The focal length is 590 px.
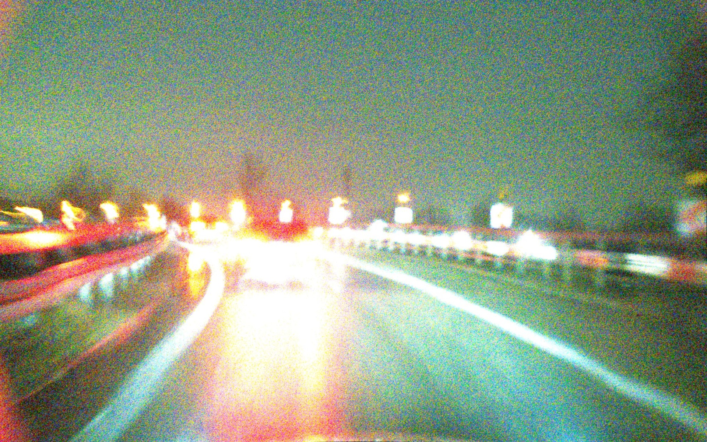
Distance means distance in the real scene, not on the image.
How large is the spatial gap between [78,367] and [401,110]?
20.3m

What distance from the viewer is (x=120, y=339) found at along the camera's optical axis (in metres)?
7.04

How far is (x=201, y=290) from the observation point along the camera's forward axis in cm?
1169

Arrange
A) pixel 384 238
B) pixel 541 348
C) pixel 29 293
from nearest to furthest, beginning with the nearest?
pixel 29 293, pixel 541 348, pixel 384 238

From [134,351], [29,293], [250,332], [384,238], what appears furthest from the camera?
[384,238]

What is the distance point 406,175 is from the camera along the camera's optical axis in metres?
25.1

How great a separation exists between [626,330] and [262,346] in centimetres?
483

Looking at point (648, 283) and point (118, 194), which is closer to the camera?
point (648, 283)

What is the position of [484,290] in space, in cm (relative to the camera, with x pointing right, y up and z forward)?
(246, -137, 1167)

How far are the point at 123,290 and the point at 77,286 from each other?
10.7 ft

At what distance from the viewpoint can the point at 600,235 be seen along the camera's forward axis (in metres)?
12.6

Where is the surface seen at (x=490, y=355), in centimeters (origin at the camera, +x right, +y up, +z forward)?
(142, -142, 643)

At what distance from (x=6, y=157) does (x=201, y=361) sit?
8.48 ft

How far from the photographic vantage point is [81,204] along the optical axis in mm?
67891

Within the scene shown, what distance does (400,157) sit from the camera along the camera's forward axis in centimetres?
2508

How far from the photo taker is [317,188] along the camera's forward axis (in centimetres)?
3241

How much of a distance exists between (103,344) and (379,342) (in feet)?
10.4

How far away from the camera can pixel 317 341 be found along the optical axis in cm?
698

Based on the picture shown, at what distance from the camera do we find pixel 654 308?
964cm

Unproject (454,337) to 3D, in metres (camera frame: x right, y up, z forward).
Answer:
(1.17, -1.42, 7.36)

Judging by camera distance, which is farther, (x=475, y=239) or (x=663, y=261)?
(x=475, y=239)

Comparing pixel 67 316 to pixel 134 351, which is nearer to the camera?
pixel 134 351

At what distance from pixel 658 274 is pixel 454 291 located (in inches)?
142
